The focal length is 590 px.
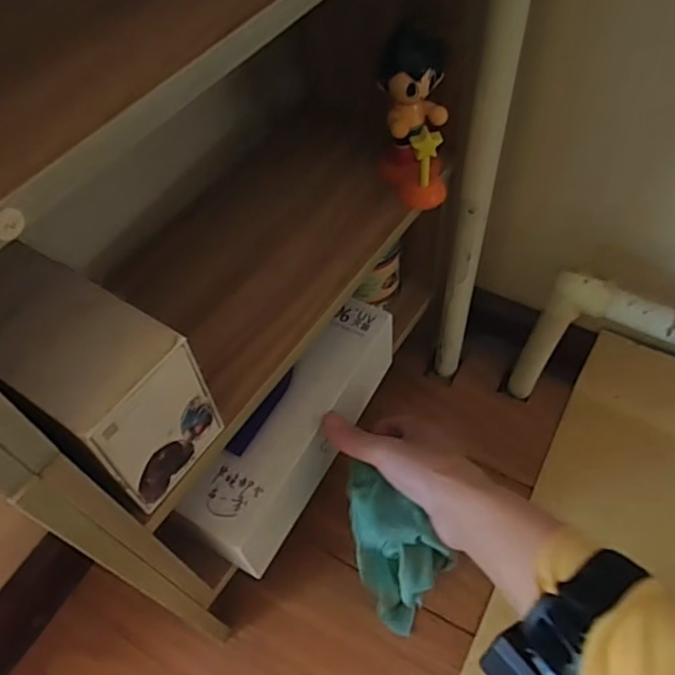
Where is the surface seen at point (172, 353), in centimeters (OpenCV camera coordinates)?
(-7.3, 0.7, 26.1)

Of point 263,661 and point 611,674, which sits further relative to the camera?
point 263,661

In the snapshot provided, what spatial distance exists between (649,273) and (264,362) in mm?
335

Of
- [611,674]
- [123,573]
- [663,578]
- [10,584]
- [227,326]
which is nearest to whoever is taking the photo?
[611,674]

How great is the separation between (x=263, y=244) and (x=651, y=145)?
29.9 cm

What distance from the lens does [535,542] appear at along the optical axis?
11.77 inches

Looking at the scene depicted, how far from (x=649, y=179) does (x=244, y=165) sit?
12.31 inches

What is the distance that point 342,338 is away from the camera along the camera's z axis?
450mm

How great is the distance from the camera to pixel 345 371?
432 mm

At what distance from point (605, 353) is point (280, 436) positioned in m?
0.344

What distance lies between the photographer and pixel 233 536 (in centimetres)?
37.6

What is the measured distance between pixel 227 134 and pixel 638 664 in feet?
1.447

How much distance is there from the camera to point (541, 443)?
581 mm

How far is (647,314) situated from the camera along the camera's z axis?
0.449 m

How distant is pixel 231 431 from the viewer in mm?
337

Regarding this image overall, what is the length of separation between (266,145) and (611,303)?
0.982ft

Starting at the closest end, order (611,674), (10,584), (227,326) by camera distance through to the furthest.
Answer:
(611,674) < (227,326) < (10,584)

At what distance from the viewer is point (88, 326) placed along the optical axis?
0.880 feet

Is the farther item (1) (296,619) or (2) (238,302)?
(1) (296,619)

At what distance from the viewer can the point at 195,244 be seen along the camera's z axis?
0.409m

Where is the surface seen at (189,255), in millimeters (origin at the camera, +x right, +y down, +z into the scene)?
(-101, -56, 404)

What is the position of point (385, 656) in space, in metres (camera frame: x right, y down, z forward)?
(0.039, 0.262, 0.484)

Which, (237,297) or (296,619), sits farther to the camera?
(296,619)
